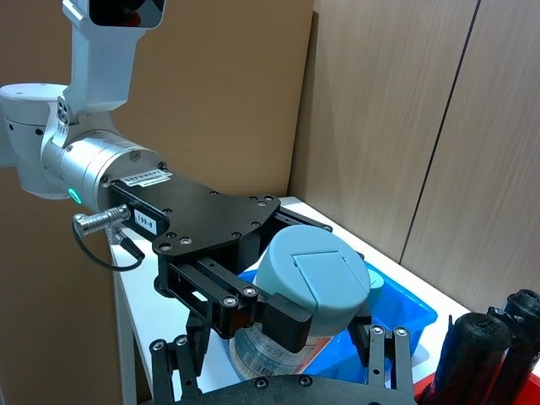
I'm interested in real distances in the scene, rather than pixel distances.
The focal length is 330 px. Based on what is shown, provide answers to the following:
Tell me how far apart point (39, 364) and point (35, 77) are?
60.9 centimetres

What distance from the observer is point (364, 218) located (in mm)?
738

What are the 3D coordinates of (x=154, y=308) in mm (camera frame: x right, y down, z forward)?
(-160, 148, 466)

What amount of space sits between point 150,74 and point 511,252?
2.288 ft

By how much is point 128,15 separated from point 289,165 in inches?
30.40

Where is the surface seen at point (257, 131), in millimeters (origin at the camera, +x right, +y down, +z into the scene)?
(-27, -180, 831)

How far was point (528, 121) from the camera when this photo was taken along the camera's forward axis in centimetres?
45.8

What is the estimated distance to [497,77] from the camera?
0.48 metres

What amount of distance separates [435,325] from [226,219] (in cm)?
46.8

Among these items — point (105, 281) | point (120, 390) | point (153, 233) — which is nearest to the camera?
point (153, 233)

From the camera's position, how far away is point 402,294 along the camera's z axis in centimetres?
45.1

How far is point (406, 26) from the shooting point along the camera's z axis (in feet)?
1.94

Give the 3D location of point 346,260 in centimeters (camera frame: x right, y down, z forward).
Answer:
(3.6, 2.7, 15.6)

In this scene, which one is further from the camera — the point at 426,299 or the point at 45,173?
the point at 426,299

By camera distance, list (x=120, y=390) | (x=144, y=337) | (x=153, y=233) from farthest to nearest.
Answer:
(x=120, y=390)
(x=144, y=337)
(x=153, y=233)

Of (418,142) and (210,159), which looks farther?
(210,159)

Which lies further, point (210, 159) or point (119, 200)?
point (210, 159)

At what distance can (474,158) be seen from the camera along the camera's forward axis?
52.4 cm

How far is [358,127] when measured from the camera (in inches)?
28.29

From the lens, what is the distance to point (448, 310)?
1.798 ft

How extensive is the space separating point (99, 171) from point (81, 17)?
83 millimetres

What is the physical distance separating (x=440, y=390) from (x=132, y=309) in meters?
0.38

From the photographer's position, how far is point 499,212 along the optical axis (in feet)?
1.65
